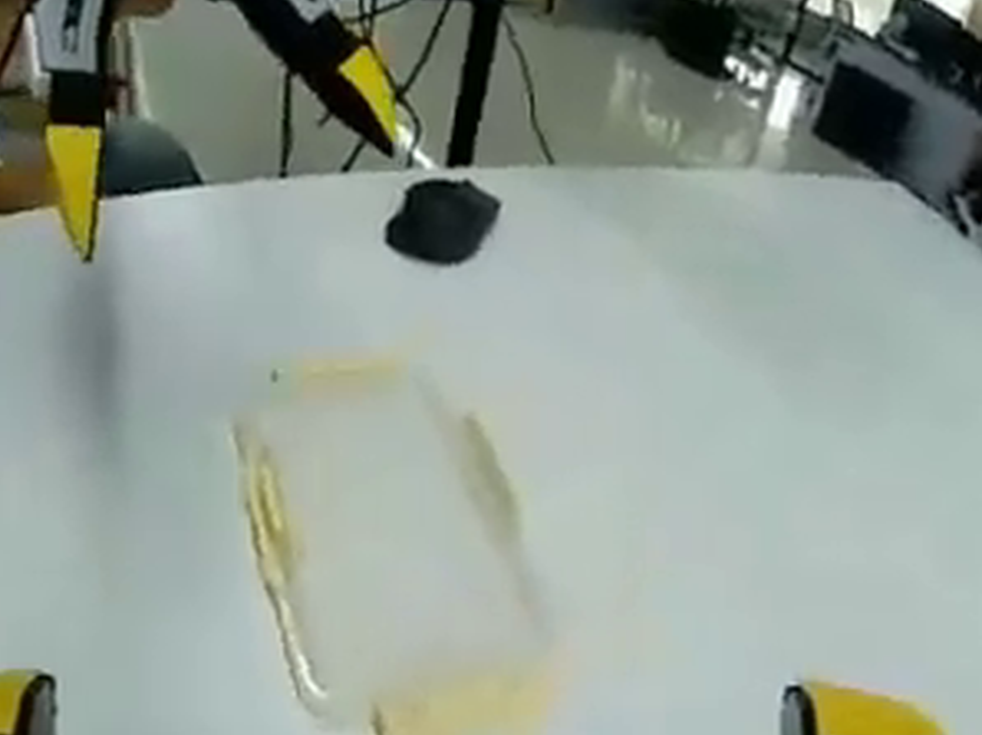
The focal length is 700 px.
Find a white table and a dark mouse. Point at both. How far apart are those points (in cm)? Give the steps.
White table: pixel (832, 433), depth: about 39.2 cm
Dark mouse: pixel (443, 212), depth: about 46.5 cm
Offset across the image: about 29.3 cm
Depth offset = 46.5 - 39.2 = 7.3 cm
Distance = sqrt(offset across the image^2 + depth offset^2) = sqrt(29.3^2 + 7.3^2) = 30.2 cm
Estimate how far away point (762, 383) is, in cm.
41.9
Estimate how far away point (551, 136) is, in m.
2.715
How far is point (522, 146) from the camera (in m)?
2.559
